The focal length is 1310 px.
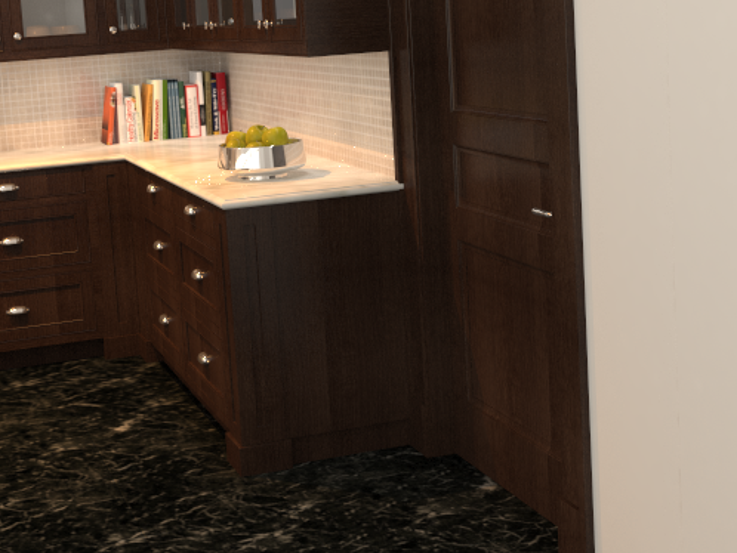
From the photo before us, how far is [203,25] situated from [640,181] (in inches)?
111

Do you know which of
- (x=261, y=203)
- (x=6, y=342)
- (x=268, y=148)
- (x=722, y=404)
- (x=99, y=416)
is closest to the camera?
(x=722, y=404)

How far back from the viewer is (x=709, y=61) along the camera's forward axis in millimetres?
2705

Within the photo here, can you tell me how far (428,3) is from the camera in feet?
13.5

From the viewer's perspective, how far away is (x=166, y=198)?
5001mm

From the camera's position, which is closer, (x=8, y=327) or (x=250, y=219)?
(x=250, y=219)

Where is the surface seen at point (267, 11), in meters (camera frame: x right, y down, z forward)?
(-0.35, -0.93, 4.50)

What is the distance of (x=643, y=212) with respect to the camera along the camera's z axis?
3025 mm

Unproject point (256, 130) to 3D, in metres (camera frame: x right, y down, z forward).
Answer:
(-0.39, -0.51, 4.53)

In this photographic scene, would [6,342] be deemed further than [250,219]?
Yes

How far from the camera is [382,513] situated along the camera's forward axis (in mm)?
3951

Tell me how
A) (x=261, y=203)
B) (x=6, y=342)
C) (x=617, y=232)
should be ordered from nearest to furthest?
(x=617, y=232) < (x=261, y=203) < (x=6, y=342)

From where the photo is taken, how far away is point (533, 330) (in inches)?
150

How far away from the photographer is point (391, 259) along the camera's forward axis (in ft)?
14.3

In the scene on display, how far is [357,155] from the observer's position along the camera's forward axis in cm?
470

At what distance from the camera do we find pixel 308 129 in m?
5.18

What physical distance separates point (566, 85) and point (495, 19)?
0.63 metres

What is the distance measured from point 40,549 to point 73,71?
9.67 ft

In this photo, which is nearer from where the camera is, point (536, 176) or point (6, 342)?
point (536, 176)

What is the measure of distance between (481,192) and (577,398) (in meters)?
0.86

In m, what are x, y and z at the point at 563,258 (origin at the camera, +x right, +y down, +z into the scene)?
(0.49, -0.05, 3.38)

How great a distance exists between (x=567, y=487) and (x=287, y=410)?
1125 mm

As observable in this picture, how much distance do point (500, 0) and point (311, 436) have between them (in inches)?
62.6
